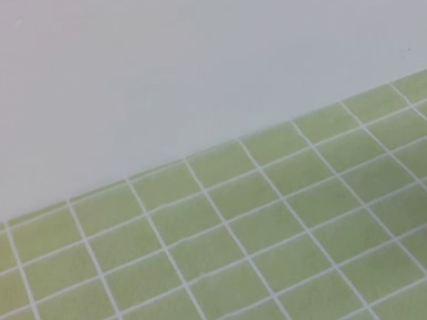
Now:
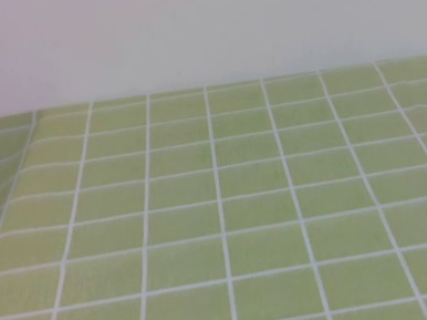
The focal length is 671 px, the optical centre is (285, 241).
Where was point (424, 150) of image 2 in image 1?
[195, 308]
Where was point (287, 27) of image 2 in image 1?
[22, 171]
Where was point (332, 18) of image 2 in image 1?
[71, 152]
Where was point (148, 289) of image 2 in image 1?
out of view
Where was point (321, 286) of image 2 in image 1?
out of view
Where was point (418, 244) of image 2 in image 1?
out of view
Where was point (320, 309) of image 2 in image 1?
out of view
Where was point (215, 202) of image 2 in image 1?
out of view
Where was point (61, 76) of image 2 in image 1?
out of view
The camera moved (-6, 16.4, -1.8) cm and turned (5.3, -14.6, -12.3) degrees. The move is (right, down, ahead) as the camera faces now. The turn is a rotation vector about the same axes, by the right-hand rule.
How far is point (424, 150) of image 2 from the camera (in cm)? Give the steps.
Same point in image 1: (195, 308)
Lens distortion: small
With the camera's turn undone = (195, 308) rotated by (-5.3, 14.6, 12.3) degrees = (347, 368)
Parallax in y = 368 - 150 = 218 px
Pixels from centre = 368 - 241 = 127 px
Depth = (focal length * move down - pixels from centre * move ahead) / parallax = (671 * 16.4 - 127 * (-1.8)) / 218 = (11004.4 - (-228.6)) / 218 = 11233 / 218 = 51.5 cm
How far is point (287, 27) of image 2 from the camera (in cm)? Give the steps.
Same point in image 1: (22, 171)
Lens distortion: small
With the camera's turn undone = (22, 171) rotated by (-5.3, 14.6, 12.3) degrees = (218, 202)
Parallax in y = 202 - 27 = 175 px
Pixels from centre = 202 - 241 = -39 px
Depth = (focal length * move down - pixels from centre * move ahead) / parallax = (671 * 16.4 - (-39) * (-1.8)) / 175 = (11004.4 - 70.2) / 175 = 10934.2 / 175 = 62.5 cm
